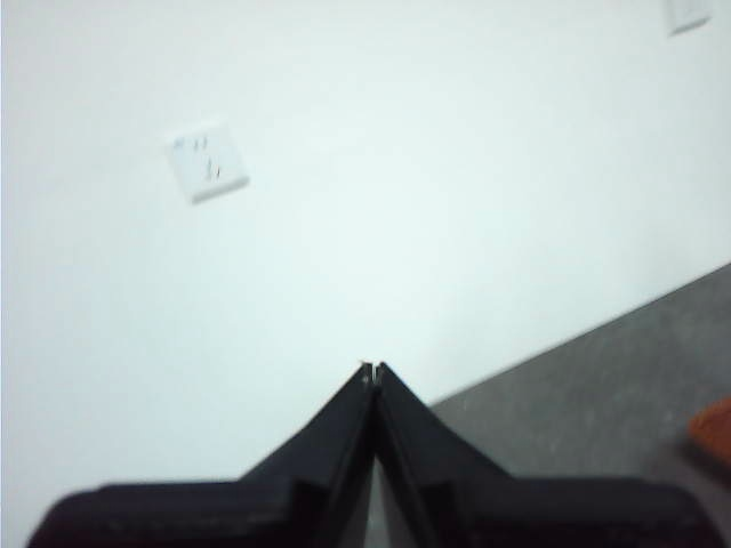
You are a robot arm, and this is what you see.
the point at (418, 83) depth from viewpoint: 0.814 m
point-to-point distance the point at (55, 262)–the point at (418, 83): 0.594 m
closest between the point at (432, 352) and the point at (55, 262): The point at (55, 262)
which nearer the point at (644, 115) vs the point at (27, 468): The point at (27, 468)
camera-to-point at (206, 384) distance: 0.813 m
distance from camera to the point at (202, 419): 0.821 m
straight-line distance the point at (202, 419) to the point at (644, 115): 0.913 m
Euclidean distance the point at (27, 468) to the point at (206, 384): 0.281 m
